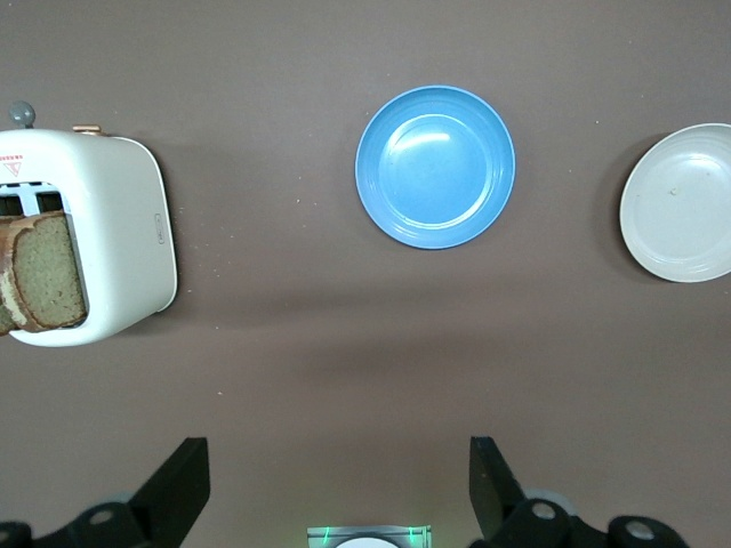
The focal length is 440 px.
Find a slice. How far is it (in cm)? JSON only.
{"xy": [41, 293], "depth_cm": 40.6}
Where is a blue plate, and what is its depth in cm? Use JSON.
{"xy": [435, 160], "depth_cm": 56.4}
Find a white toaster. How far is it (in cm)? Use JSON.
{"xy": [105, 179], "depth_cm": 45.7}
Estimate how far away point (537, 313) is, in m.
0.609
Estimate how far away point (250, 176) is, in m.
0.580
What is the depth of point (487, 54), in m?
0.541
